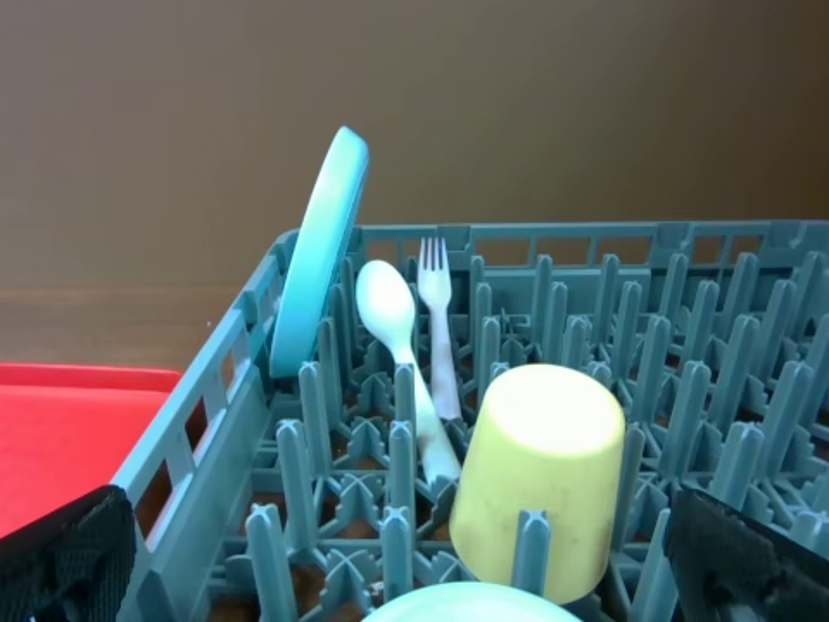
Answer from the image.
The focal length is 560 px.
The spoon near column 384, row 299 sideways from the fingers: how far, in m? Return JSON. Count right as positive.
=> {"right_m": -0.01}
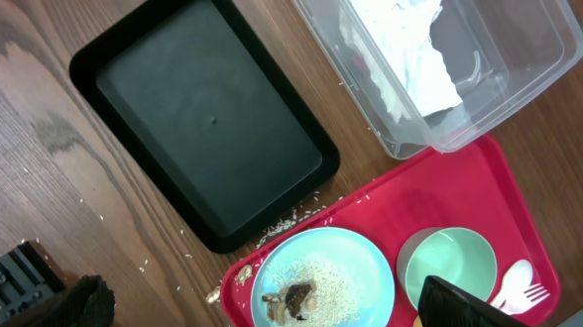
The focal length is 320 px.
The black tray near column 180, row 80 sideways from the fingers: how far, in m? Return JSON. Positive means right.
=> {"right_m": -0.10}
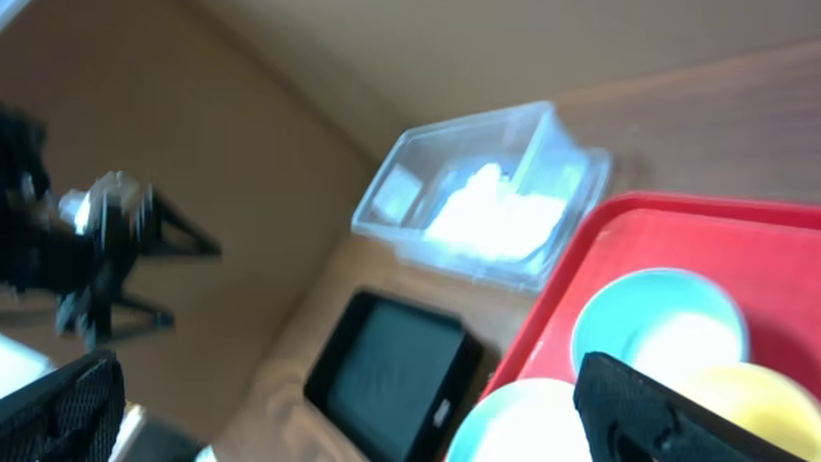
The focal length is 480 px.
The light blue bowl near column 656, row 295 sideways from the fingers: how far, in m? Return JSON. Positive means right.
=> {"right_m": 0.25}
